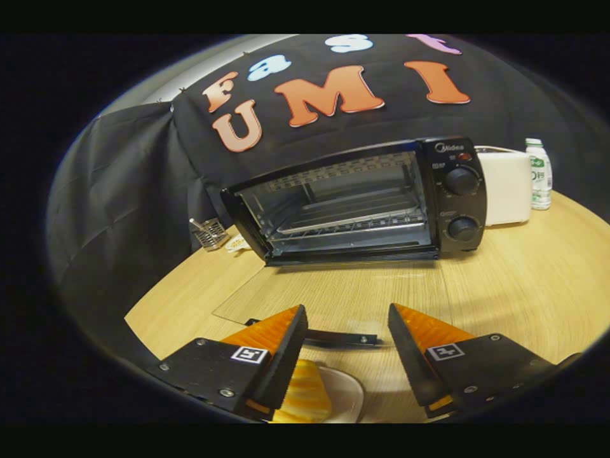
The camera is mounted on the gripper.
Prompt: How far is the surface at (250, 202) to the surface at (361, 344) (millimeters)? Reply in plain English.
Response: My estimate is 300 mm.

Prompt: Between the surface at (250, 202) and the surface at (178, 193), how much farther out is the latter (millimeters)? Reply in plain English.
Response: Depth difference is 1105 mm.

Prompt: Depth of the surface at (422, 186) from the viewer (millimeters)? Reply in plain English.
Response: 201 mm.

